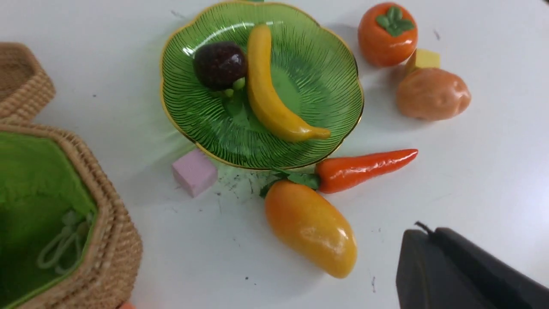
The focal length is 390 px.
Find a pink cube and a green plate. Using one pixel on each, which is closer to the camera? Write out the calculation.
Pink cube: at (195, 171), depth ~ 40.9 cm
Green plate: at (313, 62), depth ~ 52.4 cm
Compare the depths: 40.9 < 52.4
Closer to the camera: pink cube
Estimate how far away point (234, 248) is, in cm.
42.3
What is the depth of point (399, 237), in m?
0.45
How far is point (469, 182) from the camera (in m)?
0.49
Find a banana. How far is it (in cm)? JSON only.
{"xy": [283, 122], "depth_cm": 44.1}
